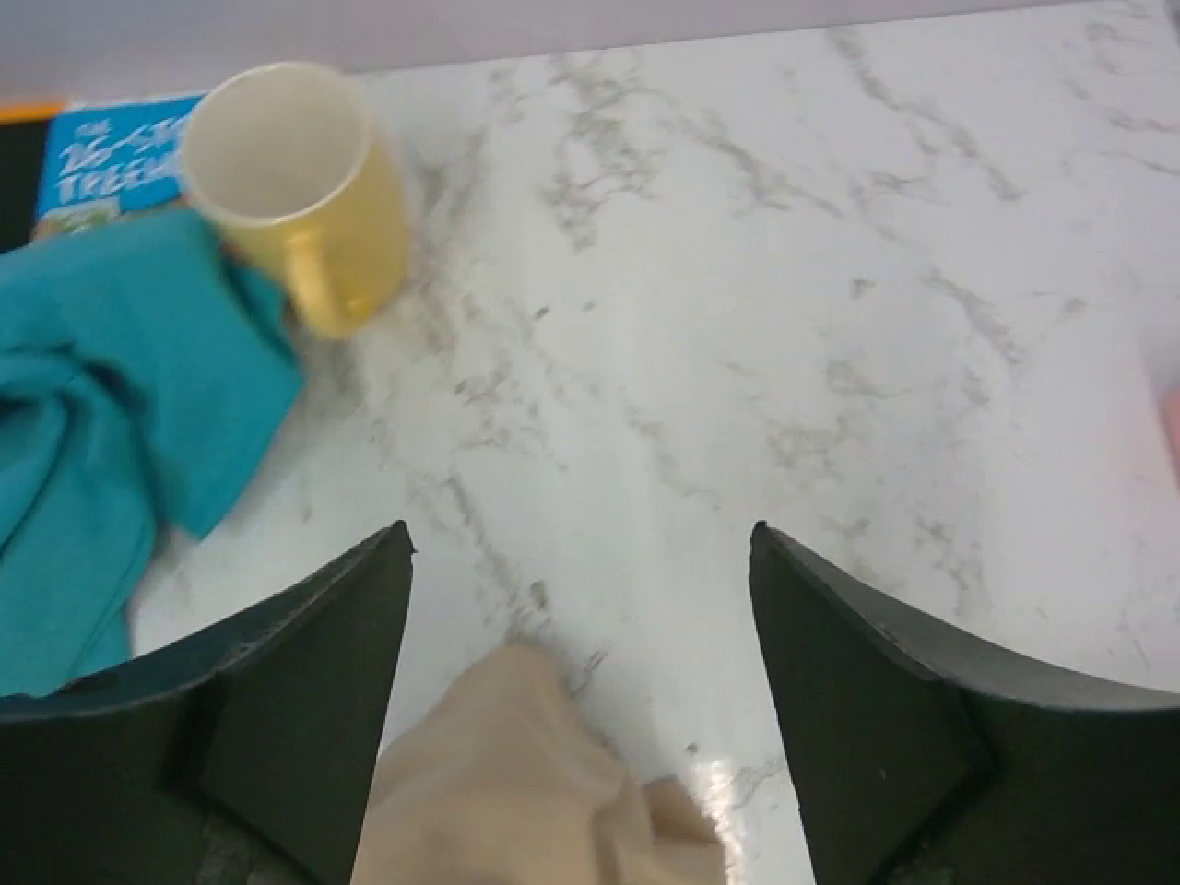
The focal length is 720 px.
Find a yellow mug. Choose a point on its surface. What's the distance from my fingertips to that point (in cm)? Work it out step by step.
Where the fingertips would meet: pixel (577, 545), depth ≈ 14.9 cm
Yellow mug: pixel (305, 185), depth ≈ 33.6 cm
Ahead = object depth - fingertip depth = 33.6 - 14.9 = 18.7 cm
Right of the fingertips ≈ -13.0 cm
Down from the fingertips ≈ -14.2 cm
Straight-line distance = √(ahead² + right² + down²) = √(18.7² + (-13.0)² + (-14.2)²) = 26.8 cm
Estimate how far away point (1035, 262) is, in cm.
38.3
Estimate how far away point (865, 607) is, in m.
0.101
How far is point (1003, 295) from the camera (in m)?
0.377
